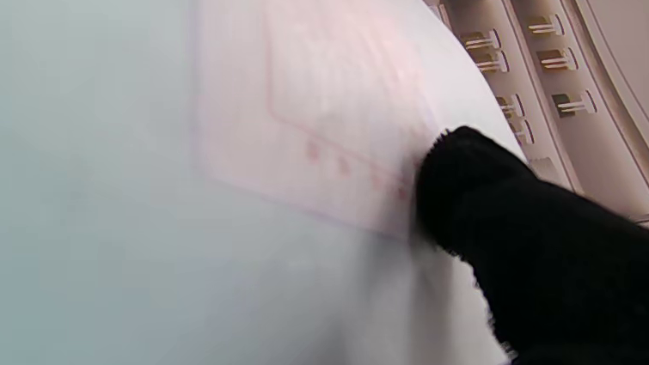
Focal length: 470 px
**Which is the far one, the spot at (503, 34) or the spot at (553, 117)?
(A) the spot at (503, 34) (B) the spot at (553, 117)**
A

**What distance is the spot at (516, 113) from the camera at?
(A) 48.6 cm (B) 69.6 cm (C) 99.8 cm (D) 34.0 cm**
B

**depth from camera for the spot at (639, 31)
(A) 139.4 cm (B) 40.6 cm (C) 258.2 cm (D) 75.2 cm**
D

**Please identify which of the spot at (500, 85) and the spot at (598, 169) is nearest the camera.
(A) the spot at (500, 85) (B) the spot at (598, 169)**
B

